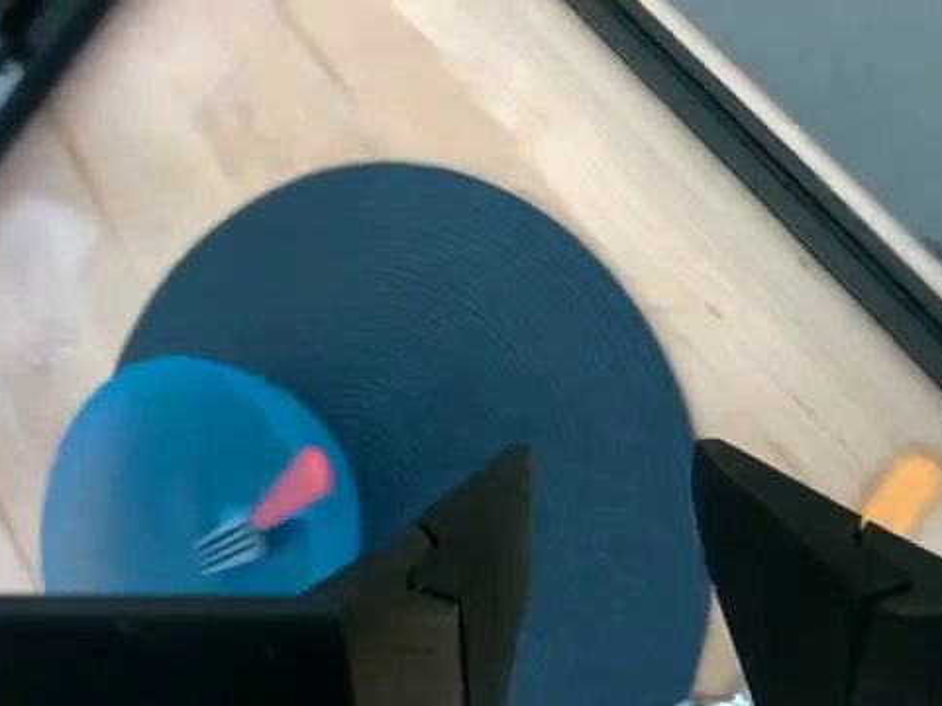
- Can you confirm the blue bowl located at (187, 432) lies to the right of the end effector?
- No.
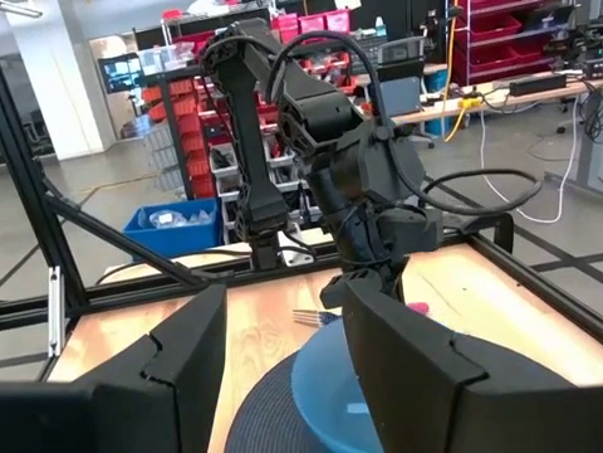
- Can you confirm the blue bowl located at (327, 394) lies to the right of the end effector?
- Yes.
